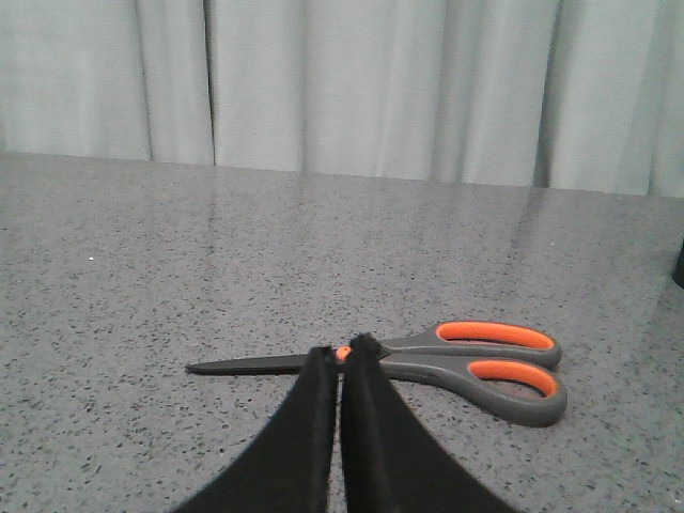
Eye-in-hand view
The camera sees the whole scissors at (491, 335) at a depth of 0.31 m.
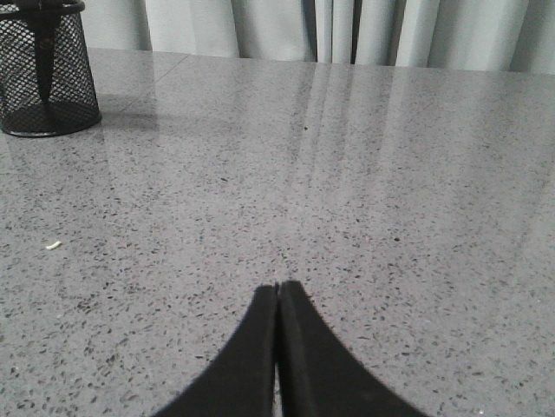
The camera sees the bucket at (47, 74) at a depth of 0.34 m.
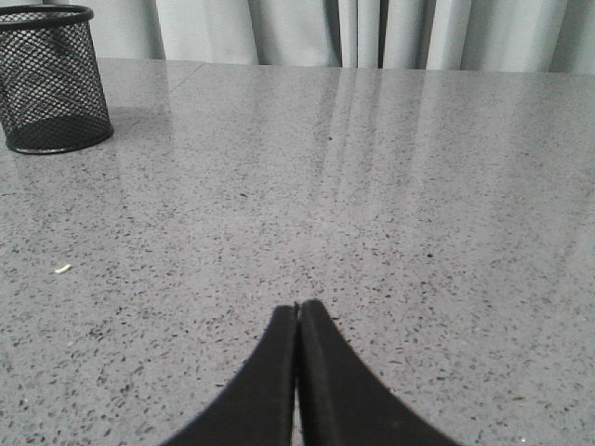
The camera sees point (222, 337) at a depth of 0.20 m.
